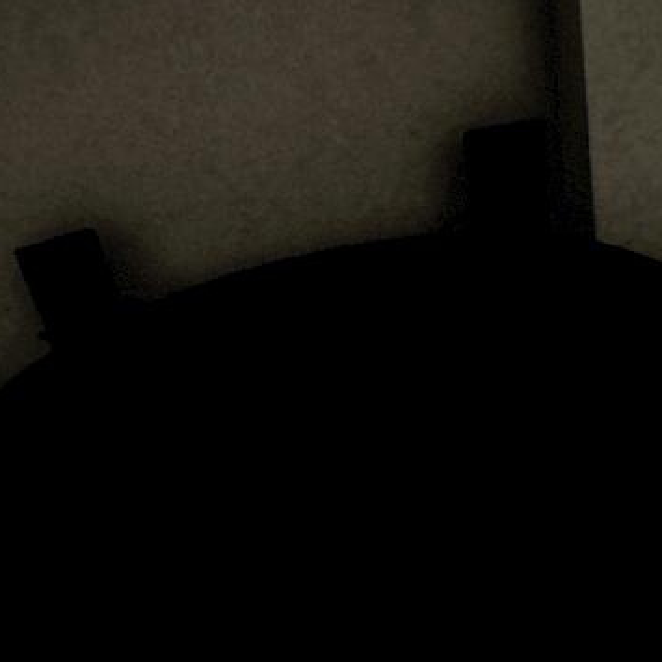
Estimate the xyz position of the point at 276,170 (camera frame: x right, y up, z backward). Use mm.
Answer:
(-395, 1096, -4042)

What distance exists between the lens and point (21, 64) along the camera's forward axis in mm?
3681

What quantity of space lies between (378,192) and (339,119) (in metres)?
0.55

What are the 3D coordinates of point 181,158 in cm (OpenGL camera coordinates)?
(-103, 116, -396)

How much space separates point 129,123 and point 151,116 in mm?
157

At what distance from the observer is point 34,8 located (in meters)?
3.59

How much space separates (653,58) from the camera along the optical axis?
366cm

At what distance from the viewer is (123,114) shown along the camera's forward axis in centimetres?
383

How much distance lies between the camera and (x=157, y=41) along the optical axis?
372 cm

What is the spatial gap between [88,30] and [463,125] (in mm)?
2490

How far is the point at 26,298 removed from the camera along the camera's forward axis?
4158 millimetres

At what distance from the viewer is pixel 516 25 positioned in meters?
3.90

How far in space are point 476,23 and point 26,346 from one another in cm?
381

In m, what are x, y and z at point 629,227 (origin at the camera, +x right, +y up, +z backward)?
(1.89, 0.67, -3.98)

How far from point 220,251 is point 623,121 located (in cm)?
269

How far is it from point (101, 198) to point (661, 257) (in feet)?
12.3

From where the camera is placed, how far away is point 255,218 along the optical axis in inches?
163

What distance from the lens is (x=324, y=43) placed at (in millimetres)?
3822
